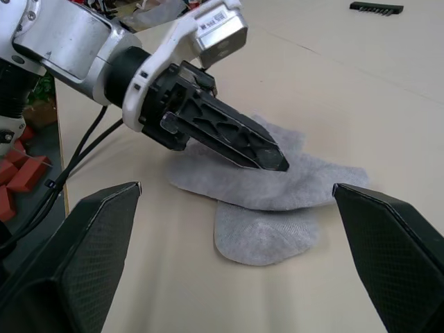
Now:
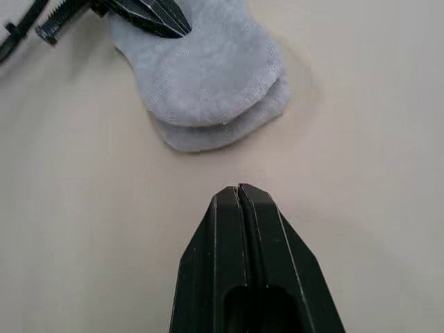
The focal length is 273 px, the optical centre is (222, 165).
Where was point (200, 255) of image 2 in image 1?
on the gripper
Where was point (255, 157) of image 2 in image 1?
[303, 269]
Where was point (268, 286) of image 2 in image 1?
on the gripper
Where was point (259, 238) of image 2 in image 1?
on the gripper
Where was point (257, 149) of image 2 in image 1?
[305, 263]
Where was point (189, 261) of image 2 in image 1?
on the gripper
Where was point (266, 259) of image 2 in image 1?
on the gripper
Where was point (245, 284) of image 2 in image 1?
on the gripper
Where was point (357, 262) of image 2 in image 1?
out of view
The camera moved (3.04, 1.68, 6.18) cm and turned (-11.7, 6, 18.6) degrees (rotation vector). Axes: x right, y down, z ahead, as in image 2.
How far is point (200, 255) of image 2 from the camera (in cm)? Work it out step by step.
In image 1: it moves with the camera, so can't triangulate
Estimated depth ≈ 6.3 cm
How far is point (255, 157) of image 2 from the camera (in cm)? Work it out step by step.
In image 1: (303, 269)
Lens distortion: small
With the camera's turn undone = (303, 269) rotated by (11.7, -6, -18.6) degrees = (288, 184)
Parallax in x = 288 − 255 = 33 px
Pixels from centre = 288 − 222 = 66 px
Depth = (focal length × move right − pixels from centre × move ahead) ÷ parallax = (273 × 3.04 − 66 × 6.18) ÷ 33 = (829.92 − 407.88) ÷ 33 = 422.04 ÷ 33 = 12.8 cm
